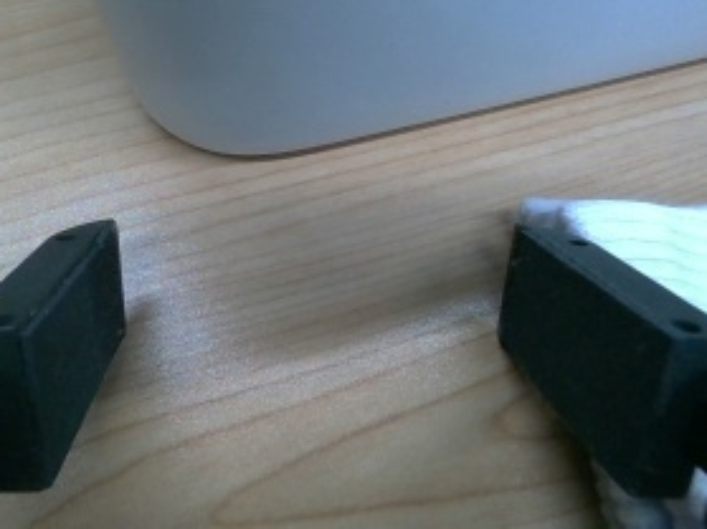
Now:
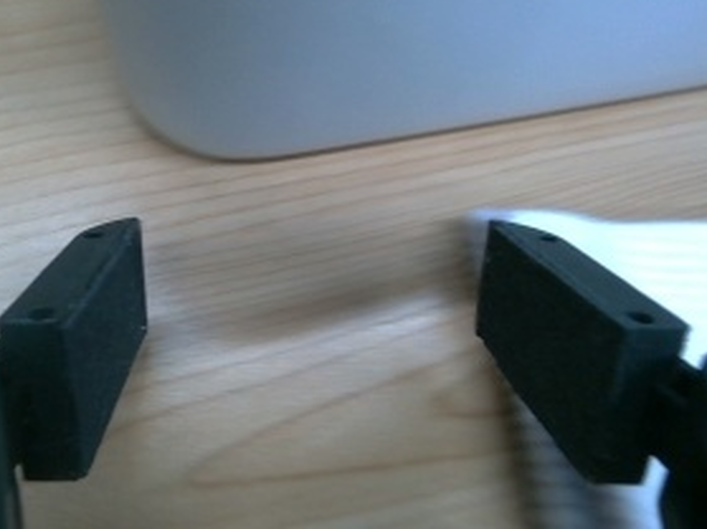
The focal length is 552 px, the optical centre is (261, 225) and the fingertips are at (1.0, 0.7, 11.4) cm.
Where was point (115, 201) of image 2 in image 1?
[127, 209]
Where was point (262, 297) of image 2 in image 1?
[287, 309]
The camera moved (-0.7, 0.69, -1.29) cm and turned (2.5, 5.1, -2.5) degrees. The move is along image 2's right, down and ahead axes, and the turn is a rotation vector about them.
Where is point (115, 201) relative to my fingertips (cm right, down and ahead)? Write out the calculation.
In image 1: (127, 209)
Lens distortion: small
With the camera's turn undone = (127, 209) rotated by (-2.5, -5.1, 2.5) degrees = (74, 226)
Parallax in x = 74 - 115 = -41 px
Pixels from centre = 74 - 261 = -187 px
Depth = (focal length × move right - pixels from centre × move ahead) / parallax = (552 × (-0.7) - (-187) × (-1.29)) / (-41) = (-386.4 - 241.23) / (-41) = -627.63 / (-41) = 15.3 cm
Right of the camera = (x - centre x) × depth / focal length = (115 - 261) × 15.3 / 552 = -4.0 cm
Down from the camera = (y - centre y) × depth / focal length = (201 - 225) × 15.3 / 552 = -0.7 cm
From the fingertips = (right, down, depth) - fingertips = (-4.0, -0.7, 15.3) - (1.0, 0.7, 11.4) = (-5.0, -1.4, 3.9) cm
Between the fingers? no
